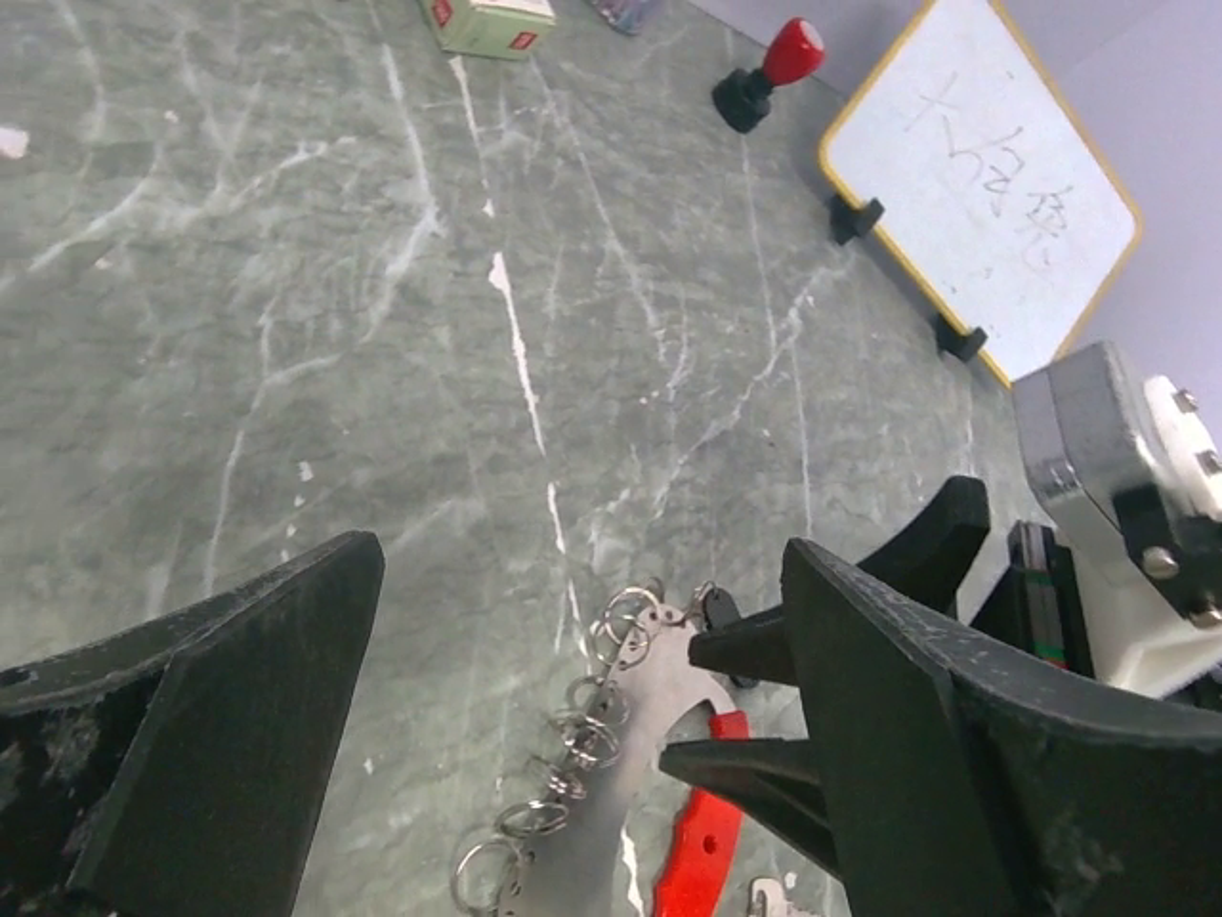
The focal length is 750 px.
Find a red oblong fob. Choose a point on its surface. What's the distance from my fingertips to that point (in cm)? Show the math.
Where the fingertips would meet: at (615, 558), depth ~ 14.9 cm
Red oblong fob: at (795, 52), depth ~ 49.1 cm
Ahead = object depth - fingertip depth = 49.1 - 14.9 = 34.2 cm
Right of the fingertips ~ 12.2 cm
Down from the fingertips ~ -29.1 cm
Distance = sqrt(ahead**2 + right**2 + down**2) = sqrt(34.2**2 + 12.2**2 + (-29.1)**2) = 46.5 cm
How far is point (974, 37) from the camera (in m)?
0.584
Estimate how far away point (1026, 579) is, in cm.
19.6
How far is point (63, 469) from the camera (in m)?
0.208
